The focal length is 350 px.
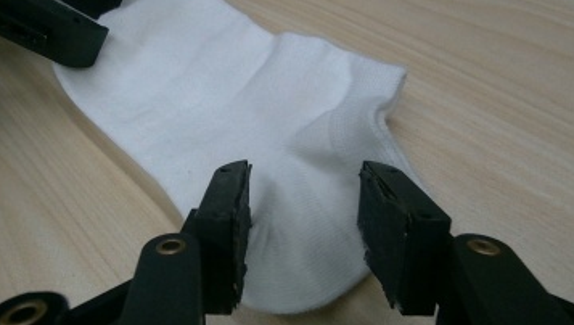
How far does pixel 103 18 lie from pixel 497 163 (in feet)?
0.580

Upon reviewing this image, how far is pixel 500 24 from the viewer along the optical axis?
155 millimetres

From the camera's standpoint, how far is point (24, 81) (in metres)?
0.167

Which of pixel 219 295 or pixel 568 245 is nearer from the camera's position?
pixel 219 295

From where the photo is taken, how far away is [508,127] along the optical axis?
0.422 ft

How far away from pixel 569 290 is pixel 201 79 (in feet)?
0.474

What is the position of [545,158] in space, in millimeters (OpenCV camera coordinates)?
(88, -1, 121)

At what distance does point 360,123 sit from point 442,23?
0.089 m

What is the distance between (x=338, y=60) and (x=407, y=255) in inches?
3.15

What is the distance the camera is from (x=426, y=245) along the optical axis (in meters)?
0.070

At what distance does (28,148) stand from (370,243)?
0.480ft

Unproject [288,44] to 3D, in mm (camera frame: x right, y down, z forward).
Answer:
(1, -47, 141)

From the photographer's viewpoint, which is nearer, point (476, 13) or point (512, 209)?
point (512, 209)

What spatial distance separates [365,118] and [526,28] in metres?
0.103

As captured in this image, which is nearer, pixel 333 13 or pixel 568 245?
pixel 568 245

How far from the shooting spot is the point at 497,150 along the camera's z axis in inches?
4.90

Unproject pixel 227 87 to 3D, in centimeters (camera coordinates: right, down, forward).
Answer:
(-2.4, -3.0, 14.2)

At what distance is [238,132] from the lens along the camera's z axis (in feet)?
0.406

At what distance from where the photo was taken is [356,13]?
0.548ft

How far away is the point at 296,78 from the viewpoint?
12.9 cm

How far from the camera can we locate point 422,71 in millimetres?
146

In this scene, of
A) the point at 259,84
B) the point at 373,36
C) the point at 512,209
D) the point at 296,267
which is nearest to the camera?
the point at 296,267

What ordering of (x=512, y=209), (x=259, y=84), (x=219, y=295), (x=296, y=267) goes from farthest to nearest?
(x=259, y=84)
(x=512, y=209)
(x=296, y=267)
(x=219, y=295)
